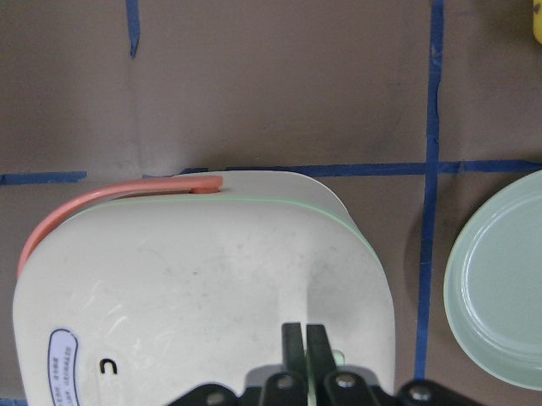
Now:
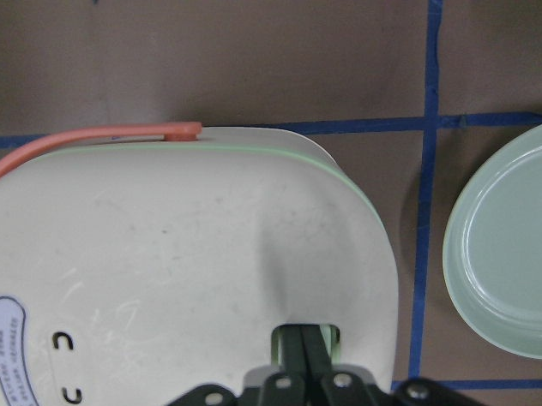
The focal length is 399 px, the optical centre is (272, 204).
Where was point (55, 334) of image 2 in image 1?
[102, 360]
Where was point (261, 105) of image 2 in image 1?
[277, 150]
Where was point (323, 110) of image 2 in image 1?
[333, 155]
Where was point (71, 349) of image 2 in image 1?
[115, 374]
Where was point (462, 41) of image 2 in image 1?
[460, 96]
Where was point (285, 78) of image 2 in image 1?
[299, 126]
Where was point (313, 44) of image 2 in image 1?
[325, 97]
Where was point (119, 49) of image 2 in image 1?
[151, 98]
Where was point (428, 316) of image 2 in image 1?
[430, 346]
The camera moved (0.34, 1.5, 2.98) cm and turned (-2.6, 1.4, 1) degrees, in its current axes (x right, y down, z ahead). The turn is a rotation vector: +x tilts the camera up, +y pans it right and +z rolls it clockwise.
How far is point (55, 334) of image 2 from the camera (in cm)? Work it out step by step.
In image 1: (102, 360)
Lens distortion: small
Corrected for the turn = (102, 360) rotated by (2.6, -1.4, -1) degrees = (96, 344)
Disparity in x = 96 - 55 = 41 px
Pixels from centre = 96 - 272 = -176 px
Depth = (focal length · move right - pixels from centre · move ahead) / disparity = (399 · 0.34 - (-176) · 2.98) / 41 = (135.66 - (-524.48)) / 41 = 660.14 / 41 = 16.1 cm
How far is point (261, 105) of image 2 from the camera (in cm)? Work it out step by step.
In image 1: (277, 150)
Lens distortion: small
Corrected for the turn = (277, 150) rotated by (2.6, -1.4, -1) degrees = (266, 131)
Disparity in y = 131 - 105 = 26 px
Pixels from centre = 131 - 204 = -73 px
Depth = (focal length · move down - pixels from centre · move ahead) / disparity = (399 · 1.5 - (-73) · 2.98) / 26 = (598.5 - (-217.54)) / 26 = 816.04 / 26 = 31.4 cm
